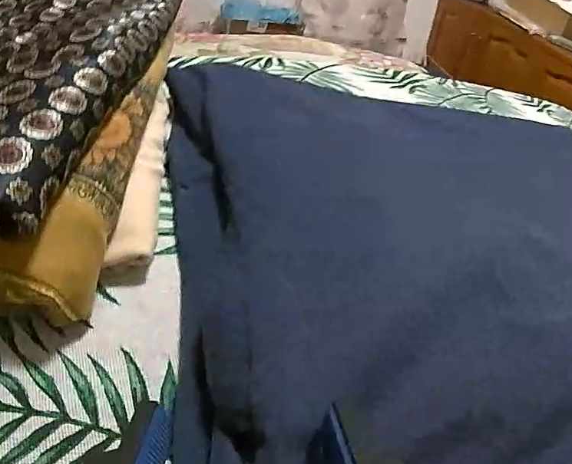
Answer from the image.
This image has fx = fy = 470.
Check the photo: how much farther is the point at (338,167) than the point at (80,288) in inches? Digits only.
3.9
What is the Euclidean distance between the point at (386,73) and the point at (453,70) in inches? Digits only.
74.0
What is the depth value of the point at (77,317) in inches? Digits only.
5.9
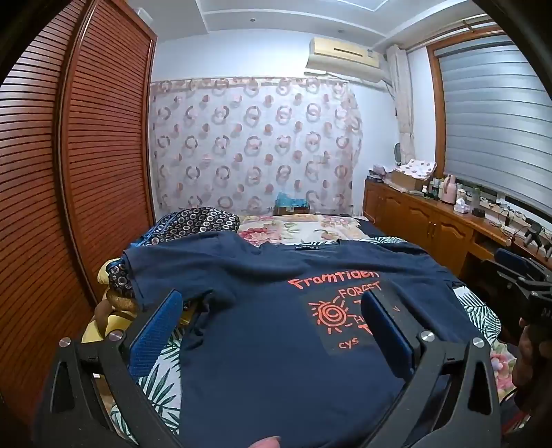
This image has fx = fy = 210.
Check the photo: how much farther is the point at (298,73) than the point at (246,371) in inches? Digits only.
59.9
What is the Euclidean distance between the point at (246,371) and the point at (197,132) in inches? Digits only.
84.5
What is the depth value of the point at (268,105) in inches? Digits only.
73.0
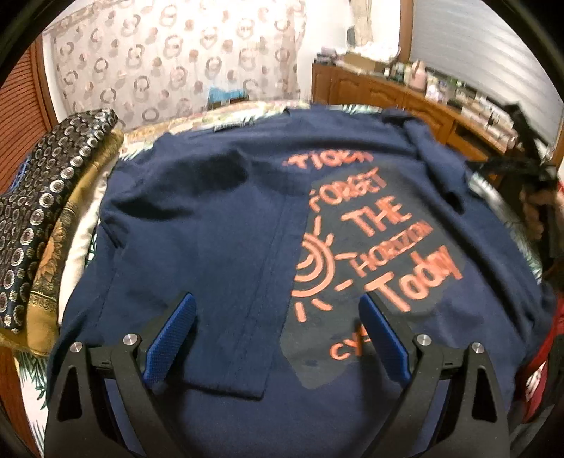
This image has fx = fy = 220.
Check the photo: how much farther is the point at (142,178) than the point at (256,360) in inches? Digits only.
3.4
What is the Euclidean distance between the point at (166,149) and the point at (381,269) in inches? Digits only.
10.8
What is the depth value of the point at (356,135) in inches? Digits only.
9.8
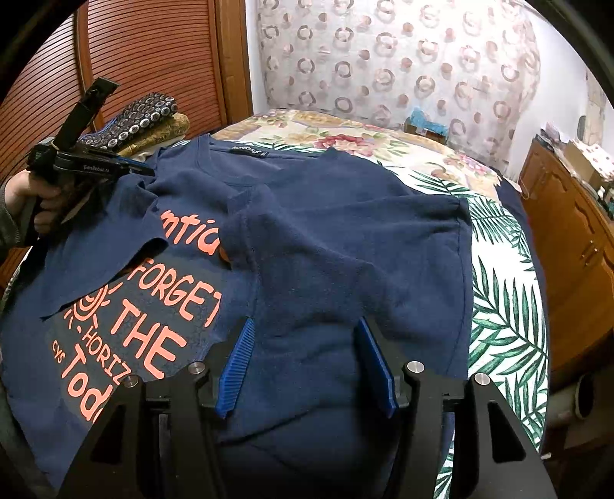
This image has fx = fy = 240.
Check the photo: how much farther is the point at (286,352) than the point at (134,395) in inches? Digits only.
2.4
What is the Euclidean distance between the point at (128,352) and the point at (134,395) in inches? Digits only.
3.8
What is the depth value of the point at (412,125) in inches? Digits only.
53.9
